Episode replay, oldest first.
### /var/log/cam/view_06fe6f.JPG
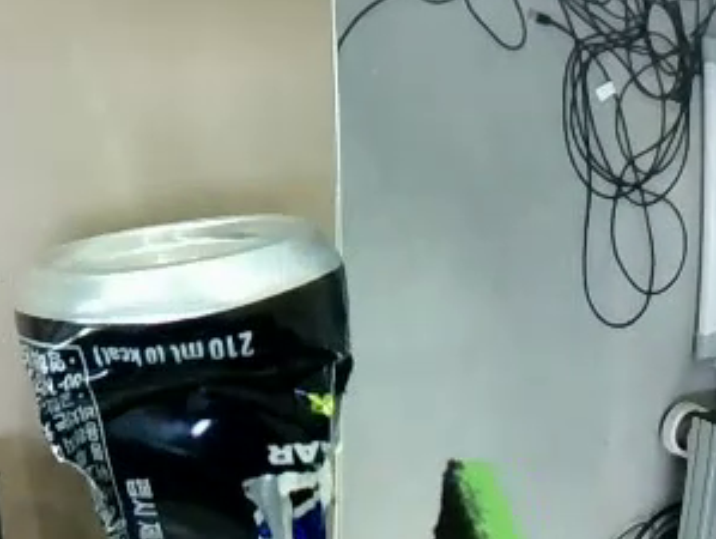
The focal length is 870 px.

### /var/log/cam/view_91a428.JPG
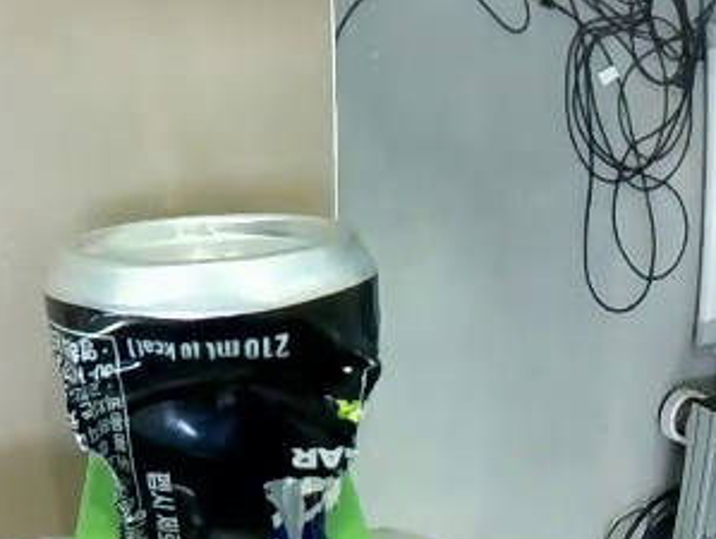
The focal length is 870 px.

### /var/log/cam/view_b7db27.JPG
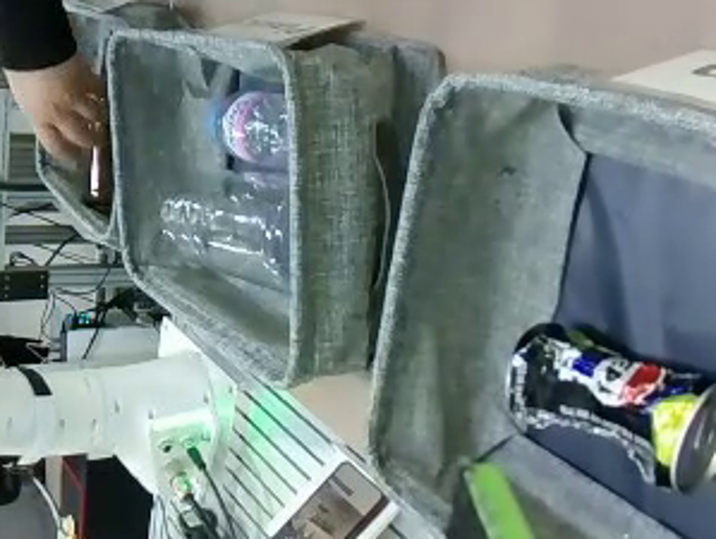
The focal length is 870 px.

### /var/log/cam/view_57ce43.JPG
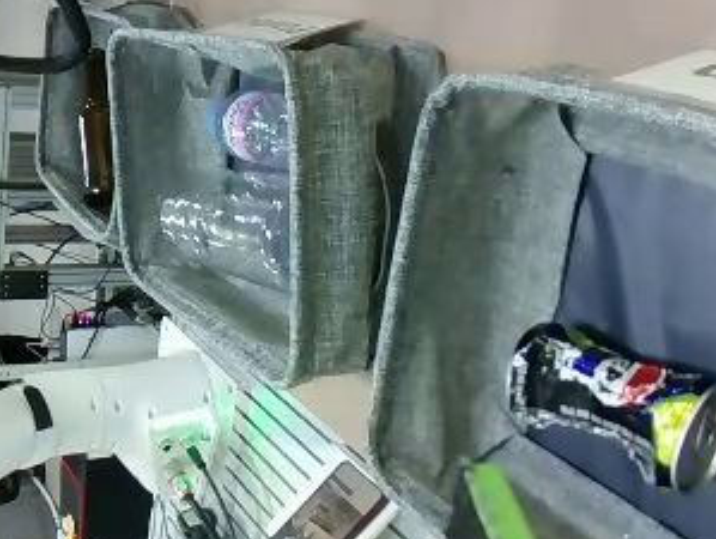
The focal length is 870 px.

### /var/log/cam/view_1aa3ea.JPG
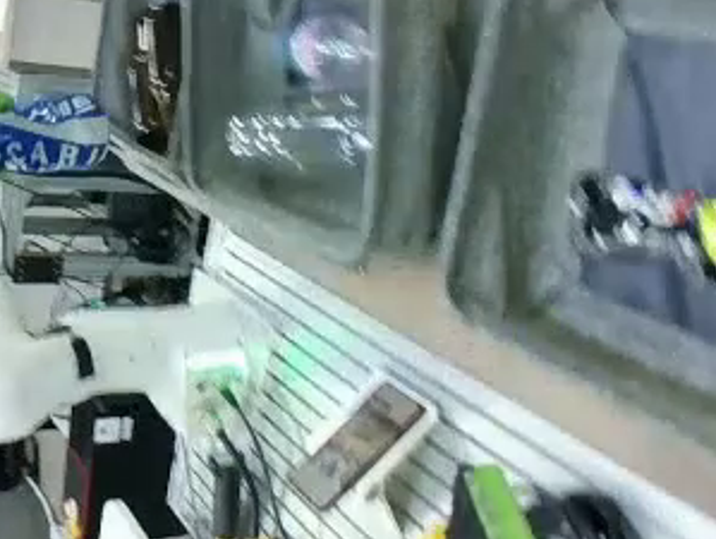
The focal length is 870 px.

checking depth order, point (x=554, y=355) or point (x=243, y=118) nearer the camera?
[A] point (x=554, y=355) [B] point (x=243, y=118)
A
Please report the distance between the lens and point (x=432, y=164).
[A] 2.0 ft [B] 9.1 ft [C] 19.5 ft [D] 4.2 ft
A
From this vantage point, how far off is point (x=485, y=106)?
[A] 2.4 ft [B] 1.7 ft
B
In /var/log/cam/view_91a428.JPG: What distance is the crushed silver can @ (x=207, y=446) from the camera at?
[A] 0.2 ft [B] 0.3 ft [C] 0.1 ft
B
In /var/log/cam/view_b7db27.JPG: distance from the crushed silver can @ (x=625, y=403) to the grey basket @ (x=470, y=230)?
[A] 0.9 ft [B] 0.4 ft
B
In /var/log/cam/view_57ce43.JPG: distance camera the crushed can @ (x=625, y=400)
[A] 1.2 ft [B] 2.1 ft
A
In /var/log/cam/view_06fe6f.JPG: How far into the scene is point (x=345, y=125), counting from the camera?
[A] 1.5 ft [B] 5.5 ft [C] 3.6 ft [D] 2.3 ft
C
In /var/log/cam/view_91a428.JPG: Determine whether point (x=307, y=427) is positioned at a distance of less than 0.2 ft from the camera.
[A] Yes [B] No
B
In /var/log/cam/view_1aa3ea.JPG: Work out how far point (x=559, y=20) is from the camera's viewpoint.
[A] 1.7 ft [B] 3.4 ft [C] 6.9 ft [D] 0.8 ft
A
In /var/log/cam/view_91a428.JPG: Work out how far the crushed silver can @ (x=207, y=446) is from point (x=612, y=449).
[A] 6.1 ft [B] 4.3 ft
B
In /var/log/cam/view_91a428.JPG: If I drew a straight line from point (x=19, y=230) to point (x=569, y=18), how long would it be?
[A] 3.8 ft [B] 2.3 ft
A
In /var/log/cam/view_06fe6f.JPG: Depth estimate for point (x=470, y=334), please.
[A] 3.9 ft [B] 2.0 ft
A
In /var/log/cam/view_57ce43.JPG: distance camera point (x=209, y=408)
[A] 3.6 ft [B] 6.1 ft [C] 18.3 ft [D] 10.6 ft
A
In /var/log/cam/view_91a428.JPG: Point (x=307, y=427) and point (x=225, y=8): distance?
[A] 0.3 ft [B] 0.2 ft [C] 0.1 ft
A
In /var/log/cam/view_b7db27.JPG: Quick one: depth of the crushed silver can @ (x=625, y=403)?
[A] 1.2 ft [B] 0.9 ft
A
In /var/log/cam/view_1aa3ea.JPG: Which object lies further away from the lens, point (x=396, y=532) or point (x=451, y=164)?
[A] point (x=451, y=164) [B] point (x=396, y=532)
B
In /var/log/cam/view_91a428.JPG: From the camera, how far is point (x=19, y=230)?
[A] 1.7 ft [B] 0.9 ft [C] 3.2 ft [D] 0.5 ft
D
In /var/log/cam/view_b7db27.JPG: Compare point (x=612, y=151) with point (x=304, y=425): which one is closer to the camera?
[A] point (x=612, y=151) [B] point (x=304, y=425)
A
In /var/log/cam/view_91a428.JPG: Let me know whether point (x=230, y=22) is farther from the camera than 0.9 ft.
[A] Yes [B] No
B
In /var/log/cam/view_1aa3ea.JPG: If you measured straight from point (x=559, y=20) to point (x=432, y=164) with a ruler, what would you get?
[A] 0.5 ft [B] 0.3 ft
A
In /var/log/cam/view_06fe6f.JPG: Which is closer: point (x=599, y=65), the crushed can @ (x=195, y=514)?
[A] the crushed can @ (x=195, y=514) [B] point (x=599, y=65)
A
